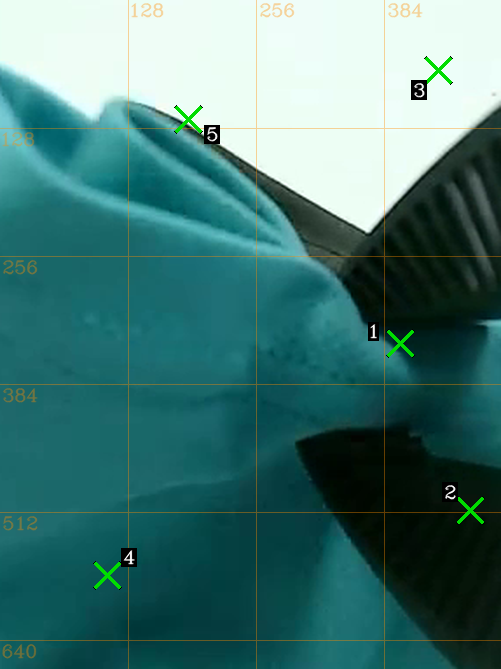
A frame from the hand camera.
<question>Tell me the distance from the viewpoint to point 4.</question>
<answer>approx. 6.9 inches</answer>
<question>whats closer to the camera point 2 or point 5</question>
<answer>point 2</answer>
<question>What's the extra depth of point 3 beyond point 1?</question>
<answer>approx. 8.0 inches</answer>
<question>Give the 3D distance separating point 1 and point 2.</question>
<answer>approx. 1.2 inches</answer>
